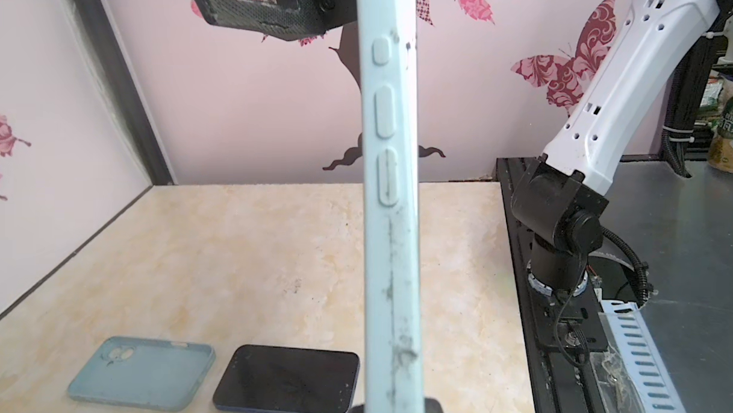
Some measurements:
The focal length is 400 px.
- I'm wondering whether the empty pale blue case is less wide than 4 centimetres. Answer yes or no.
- No.
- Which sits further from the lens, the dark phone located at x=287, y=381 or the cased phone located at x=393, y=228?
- The dark phone.
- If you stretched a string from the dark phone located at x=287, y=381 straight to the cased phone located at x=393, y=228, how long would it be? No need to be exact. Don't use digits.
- Forty-one centimetres.
